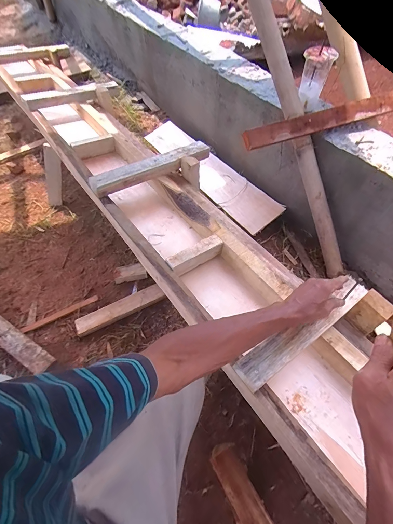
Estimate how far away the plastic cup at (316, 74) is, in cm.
80.6
